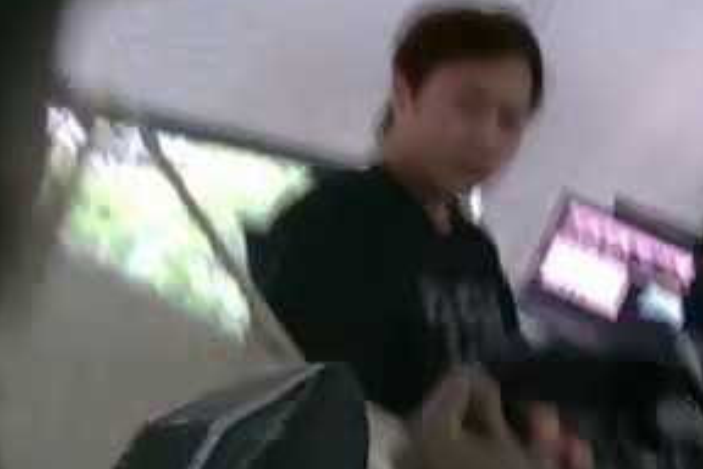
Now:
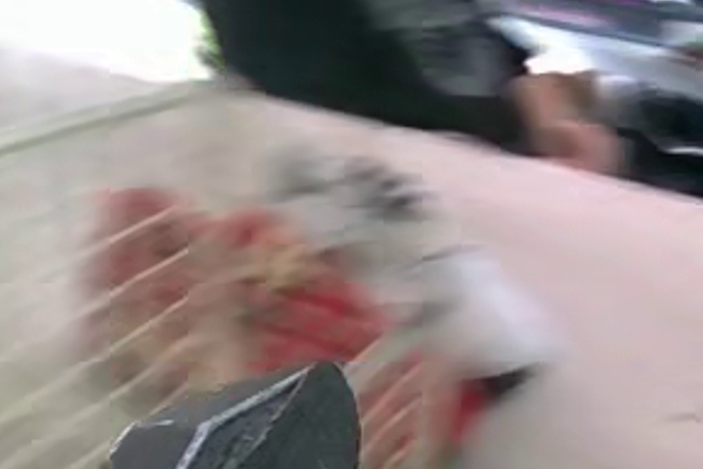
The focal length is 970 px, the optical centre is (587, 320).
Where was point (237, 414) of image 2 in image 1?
on the gripper
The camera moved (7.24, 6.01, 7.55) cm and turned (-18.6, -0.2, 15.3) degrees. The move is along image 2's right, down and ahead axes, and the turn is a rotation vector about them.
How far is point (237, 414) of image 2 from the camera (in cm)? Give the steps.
In image 1: it moves with the camera, so can't triangulate
Depth: about 7.6 cm
